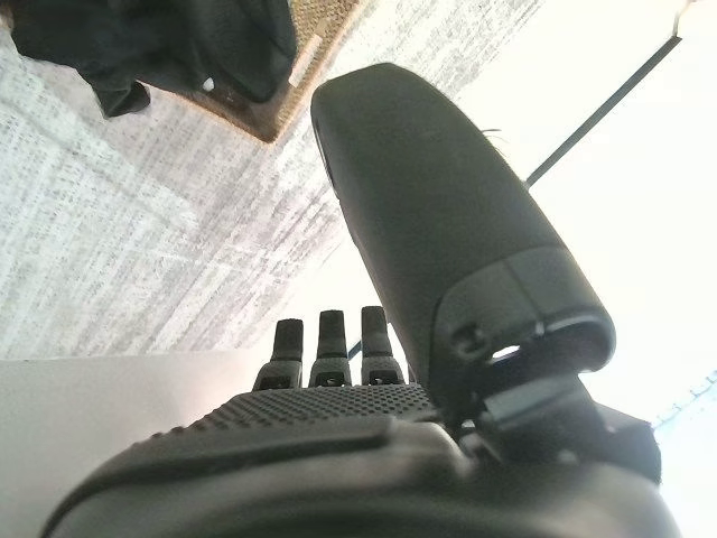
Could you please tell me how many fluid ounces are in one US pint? 16 fluid ounces
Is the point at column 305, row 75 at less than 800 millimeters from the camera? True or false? true
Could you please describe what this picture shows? A black robotic hand with a large thumb and several fingertips is seen up close, with a grey and white patterned surface, a brown woven item and some dark fabric beyond it.
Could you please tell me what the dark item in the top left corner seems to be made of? It seems to be made of fabric.
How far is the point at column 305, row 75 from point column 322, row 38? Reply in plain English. The distance separating the point at column 305, row 75 and point column 322, row 38 is roughly 65 millimeters.
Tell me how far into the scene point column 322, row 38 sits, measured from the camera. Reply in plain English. The distance from the camera to point column 322, row 38 is 594 millimeters.
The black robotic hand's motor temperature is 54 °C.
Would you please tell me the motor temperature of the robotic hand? 54 °C
